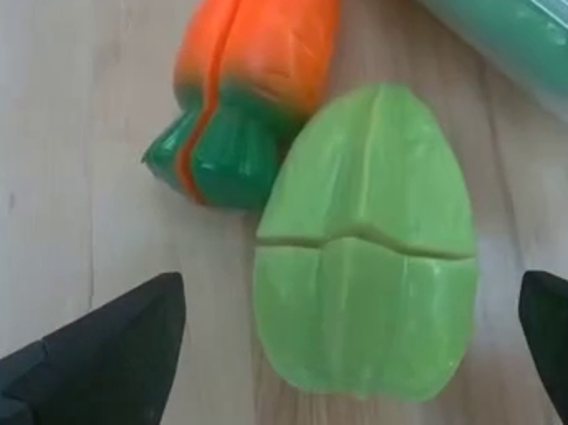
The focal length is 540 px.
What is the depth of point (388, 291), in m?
0.117
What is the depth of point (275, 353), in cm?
11.9
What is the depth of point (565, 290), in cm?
9.4
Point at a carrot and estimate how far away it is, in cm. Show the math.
Location: (259, 40)
Opposite edges: (187, 29), (325, 75)
Apparent size = sqrt((325 - 187)^2 + (75 - 29)^2) = 145 px
True size: about 3.6 cm
Distance from the camera = focal length * true size / apparent size = 540 * 3.6 / 145 = 13.4 cm
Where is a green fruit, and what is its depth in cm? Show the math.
Location: (365, 265)
Opposite edges: (357, 396), (380, 86)
Apparent size = sqrt((380 - 357)^2 + (396 - 86)^2) = 311 px
True size: about 7.1 cm
Distance from the camera = focal length * true size / apparent size = 540 * 7.1 / 311 = 12.3 cm
